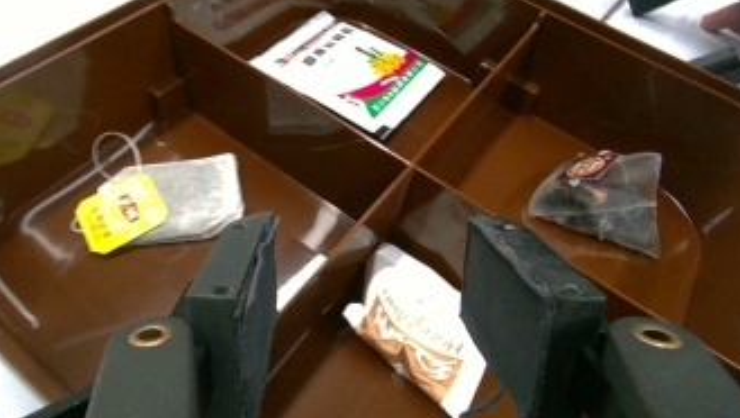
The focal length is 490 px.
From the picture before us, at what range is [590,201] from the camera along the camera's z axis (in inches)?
8.78

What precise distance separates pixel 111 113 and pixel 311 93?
95 millimetres

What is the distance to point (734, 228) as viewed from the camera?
22.2cm

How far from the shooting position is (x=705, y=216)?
0.243m

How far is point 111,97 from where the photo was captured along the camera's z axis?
199mm

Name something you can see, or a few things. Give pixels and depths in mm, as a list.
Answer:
- orange-and-white sachet [414, 335]: 178 mm
- yellow tag [120, 212]: 188 mm

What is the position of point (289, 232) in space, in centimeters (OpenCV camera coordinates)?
(-3.5, 1.0, 20.5)

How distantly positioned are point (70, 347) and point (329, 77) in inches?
6.81

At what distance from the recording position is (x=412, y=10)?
0.274 m

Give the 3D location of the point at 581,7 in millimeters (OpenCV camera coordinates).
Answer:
(148, -142, 360)

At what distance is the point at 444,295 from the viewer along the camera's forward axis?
195 mm

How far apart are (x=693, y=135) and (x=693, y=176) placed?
2.0cm

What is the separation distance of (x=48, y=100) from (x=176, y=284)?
0.276ft

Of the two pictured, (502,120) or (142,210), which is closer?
(142,210)

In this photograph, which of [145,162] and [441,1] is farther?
[441,1]

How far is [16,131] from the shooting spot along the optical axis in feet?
0.552

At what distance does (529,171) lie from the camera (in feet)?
0.827

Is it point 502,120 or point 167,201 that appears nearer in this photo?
point 167,201
